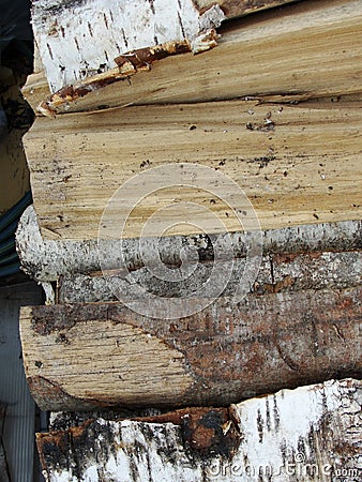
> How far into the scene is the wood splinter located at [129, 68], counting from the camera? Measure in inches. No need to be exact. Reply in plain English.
The wood splinter located at [129, 68] is at a depth of 27 in.
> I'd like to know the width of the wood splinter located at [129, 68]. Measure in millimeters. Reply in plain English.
The span of the wood splinter located at [129, 68] from edge to edge is 16 mm.
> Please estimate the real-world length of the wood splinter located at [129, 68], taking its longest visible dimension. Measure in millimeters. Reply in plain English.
Measured end to end, the wood splinter located at [129, 68] is approximately 150 mm.
